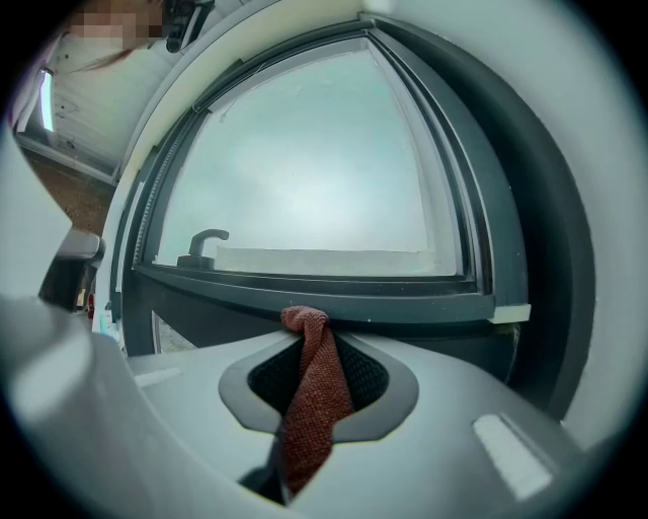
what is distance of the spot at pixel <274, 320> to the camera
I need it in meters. 0.118 meters
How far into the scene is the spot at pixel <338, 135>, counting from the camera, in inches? 8.9 inches
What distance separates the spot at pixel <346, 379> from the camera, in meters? 0.079 meters
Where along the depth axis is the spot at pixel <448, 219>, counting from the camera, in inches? 4.9 inches
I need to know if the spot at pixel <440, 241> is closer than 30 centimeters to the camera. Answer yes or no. yes
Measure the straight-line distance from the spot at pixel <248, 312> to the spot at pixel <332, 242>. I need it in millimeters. 125 millimeters
